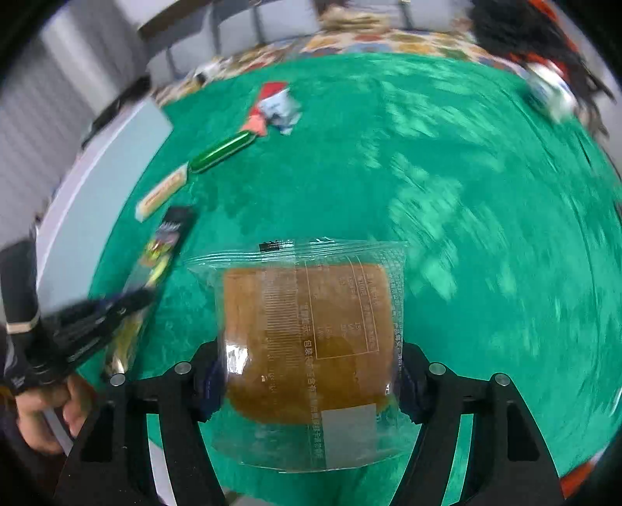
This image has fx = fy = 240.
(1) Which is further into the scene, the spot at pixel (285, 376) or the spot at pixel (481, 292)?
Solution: spot at pixel (481, 292)
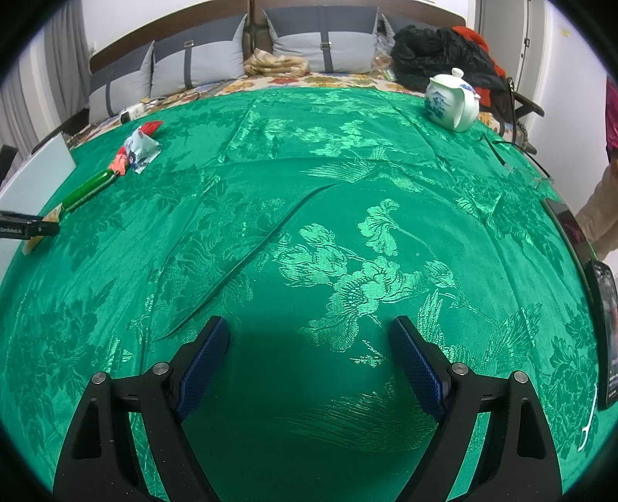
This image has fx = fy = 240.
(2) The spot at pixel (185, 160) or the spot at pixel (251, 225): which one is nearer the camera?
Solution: spot at pixel (251, 225)
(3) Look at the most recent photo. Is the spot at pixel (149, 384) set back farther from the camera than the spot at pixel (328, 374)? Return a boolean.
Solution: False
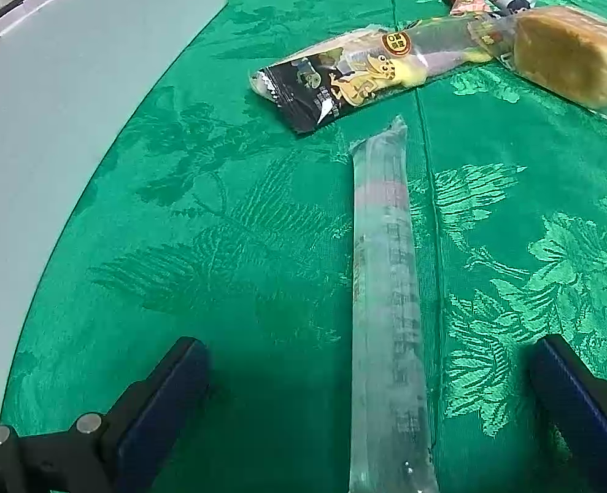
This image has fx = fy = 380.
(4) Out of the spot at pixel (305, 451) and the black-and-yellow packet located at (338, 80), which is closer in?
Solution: spot at pixel (305, 451)
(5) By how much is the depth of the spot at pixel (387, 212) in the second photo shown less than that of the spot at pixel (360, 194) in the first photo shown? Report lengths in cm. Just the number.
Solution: 4.7
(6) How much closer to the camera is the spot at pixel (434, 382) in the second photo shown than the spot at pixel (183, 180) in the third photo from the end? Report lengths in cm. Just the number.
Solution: 22.1
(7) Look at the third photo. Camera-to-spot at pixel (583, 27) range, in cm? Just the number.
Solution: 14.8
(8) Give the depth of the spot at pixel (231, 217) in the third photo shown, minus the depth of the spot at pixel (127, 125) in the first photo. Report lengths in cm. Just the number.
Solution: -14.2
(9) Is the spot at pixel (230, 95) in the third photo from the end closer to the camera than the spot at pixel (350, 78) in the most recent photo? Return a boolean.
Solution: False
